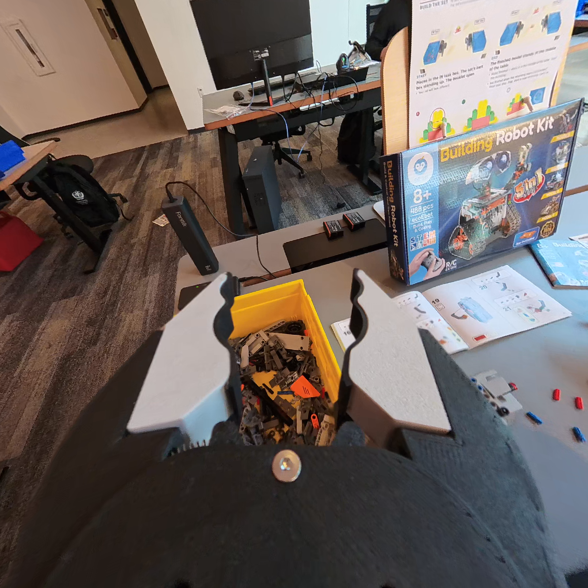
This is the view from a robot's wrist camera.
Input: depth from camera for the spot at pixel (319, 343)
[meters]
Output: Approximately 0.355 m.
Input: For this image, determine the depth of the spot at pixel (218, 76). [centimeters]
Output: Close to 127.2 cm.
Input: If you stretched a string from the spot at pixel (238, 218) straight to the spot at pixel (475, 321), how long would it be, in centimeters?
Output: Approximately 169.1 cm.
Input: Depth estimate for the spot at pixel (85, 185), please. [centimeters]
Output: I'd say 194.1 cm.
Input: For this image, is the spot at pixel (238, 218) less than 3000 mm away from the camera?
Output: Yep
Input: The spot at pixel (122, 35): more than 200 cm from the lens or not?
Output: Yep
